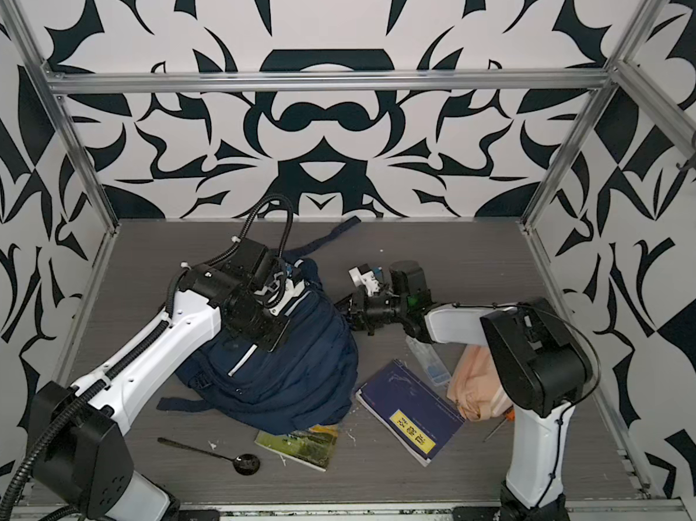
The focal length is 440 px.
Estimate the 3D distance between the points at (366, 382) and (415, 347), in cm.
14.7
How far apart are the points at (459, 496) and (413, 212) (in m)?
0.75
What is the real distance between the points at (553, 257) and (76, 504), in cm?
120.8
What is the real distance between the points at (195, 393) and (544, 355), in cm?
62.3
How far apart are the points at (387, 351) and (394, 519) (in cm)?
33.0
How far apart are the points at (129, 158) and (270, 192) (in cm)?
37.3
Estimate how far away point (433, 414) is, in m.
0.88
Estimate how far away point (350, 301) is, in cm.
91.2
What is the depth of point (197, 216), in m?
1.27
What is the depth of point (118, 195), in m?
1.22
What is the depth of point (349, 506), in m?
0.79
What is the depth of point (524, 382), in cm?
53.7
